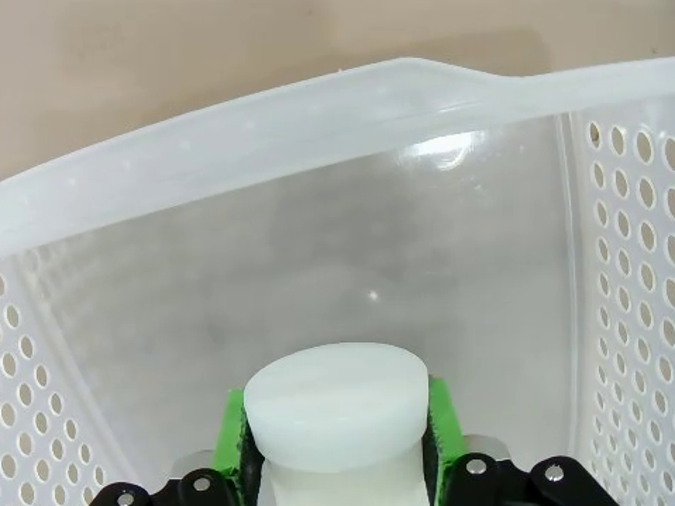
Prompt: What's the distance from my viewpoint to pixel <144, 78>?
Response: About 13.8 cm from the camera.

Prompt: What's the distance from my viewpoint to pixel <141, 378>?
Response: About 17.0 cm from the camera.

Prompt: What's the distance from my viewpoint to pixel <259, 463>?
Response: About 13.1 cm from the camera.

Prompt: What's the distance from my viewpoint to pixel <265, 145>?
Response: About 7.3 cm from the camera.

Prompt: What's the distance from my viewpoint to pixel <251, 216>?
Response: About 15.2 cm from the camera.

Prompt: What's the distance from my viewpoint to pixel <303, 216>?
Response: About 15.3 cm from the camera.

